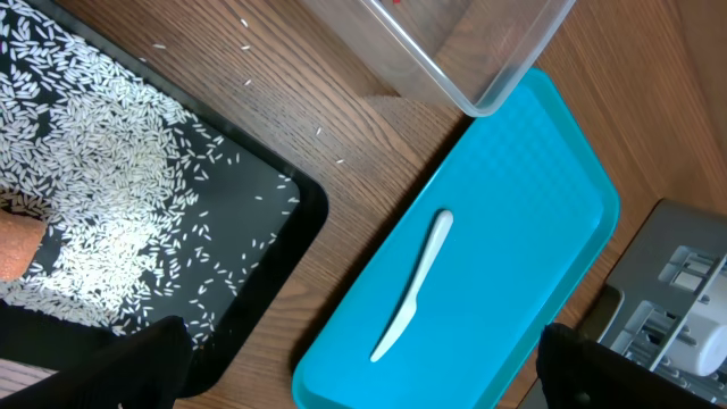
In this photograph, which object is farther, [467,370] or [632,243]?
[632,243]

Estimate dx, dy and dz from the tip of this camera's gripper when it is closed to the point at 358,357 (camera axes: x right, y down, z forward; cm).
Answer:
(-0.6, 12.3, 28.4)

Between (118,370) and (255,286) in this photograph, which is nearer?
(118,370)

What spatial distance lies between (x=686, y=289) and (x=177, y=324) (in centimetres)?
62.5

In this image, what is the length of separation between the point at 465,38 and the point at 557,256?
30.8 cm

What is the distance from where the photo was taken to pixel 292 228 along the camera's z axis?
302 millimetres

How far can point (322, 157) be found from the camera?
0.307 m

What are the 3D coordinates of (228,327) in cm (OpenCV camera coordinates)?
(-10.9, 9.8, 29.5)

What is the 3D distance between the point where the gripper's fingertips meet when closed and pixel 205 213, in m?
0.217

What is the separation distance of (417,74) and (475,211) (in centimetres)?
19.8

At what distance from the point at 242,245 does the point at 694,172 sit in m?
0.712

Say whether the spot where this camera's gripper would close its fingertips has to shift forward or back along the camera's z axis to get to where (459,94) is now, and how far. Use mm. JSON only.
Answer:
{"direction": "forward", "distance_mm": 135}

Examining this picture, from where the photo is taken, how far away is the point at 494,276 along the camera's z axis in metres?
0.439

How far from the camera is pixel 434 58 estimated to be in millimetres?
330

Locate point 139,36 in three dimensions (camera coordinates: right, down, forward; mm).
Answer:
(-143, -107, 231)

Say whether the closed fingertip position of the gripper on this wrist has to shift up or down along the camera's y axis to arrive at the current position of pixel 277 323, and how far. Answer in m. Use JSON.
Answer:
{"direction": "down", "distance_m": 0.072}

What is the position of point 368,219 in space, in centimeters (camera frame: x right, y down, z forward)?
(0.3, 1.3, 34.3)

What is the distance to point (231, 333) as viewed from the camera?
0.955ft

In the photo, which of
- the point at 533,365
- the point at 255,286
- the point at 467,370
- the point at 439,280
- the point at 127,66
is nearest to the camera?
the point at 127,66

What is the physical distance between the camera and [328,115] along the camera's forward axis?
300 mm

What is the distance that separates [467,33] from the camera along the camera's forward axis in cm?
33.9

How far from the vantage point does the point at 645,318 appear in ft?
1.649

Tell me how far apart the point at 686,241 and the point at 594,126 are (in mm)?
235

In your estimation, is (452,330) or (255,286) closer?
(255,286)

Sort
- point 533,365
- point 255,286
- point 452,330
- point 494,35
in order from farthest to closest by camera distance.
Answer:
point 533,365, point 452,330, point 494,35, point 255,286

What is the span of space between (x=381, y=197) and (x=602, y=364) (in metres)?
0.276

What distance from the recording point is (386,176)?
340 millimetres
